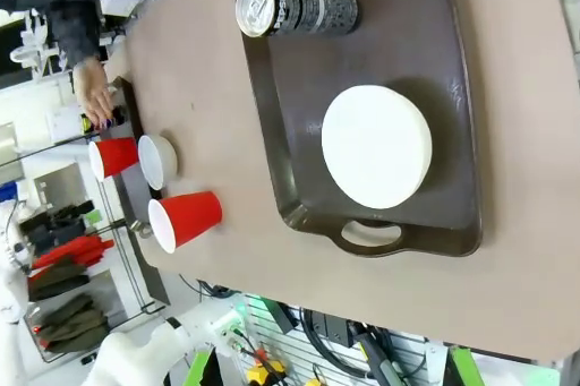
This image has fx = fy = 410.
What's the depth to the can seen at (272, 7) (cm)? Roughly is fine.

29 cm

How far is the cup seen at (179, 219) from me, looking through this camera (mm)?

650 mm

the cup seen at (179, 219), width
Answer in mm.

80 mm

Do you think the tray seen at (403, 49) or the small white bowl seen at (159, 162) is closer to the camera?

the tray

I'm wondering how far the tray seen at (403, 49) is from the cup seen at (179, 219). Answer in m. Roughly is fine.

0.46 m

